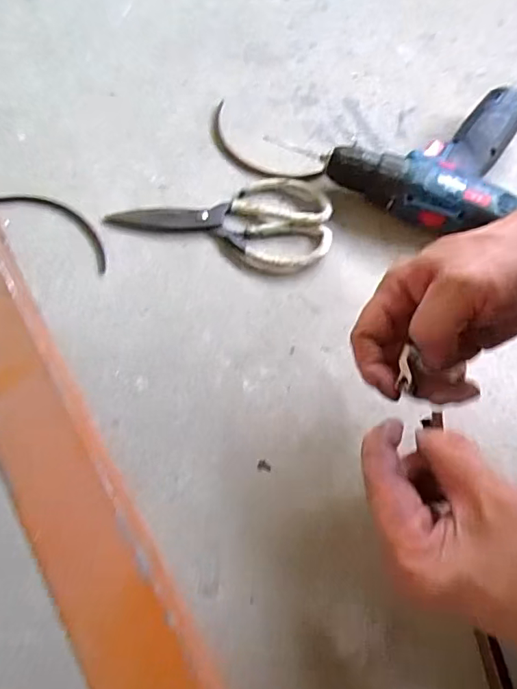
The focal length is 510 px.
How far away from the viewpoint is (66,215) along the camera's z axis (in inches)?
18.23

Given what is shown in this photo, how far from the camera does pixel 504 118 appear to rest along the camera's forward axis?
0.486 m

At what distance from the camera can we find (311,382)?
417 millimetres

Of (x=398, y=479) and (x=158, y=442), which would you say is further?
(x=158, y=442)

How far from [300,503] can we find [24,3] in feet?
2.047

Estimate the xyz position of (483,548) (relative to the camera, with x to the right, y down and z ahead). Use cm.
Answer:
(10.3, 9.4, 23.3)

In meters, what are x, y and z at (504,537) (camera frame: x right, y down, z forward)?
(0.113, 0.089, 0.234)

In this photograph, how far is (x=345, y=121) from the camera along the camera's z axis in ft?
1.758

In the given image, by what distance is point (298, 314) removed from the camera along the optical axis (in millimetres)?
443

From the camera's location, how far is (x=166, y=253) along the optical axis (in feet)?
1.502

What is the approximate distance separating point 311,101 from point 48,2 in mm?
323

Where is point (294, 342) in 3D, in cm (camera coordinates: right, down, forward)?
(3.0, -0.1, 43.2)

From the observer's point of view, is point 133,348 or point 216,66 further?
point 216,66

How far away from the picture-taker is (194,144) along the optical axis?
0.512 metres

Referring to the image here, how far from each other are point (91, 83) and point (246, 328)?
0.327 meters

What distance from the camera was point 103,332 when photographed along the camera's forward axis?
422 mm

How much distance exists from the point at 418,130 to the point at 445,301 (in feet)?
1.099

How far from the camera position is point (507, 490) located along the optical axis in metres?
0.242

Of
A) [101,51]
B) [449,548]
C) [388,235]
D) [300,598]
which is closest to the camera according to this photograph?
[449,548]

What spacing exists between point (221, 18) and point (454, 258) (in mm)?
468

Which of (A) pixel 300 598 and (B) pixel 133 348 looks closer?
(A) pixel 300 598

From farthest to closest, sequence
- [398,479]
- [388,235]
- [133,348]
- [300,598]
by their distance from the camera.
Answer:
[388,235], [133,348], [300,598], [398,479]

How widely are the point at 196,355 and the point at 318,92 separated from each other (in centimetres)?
33.1
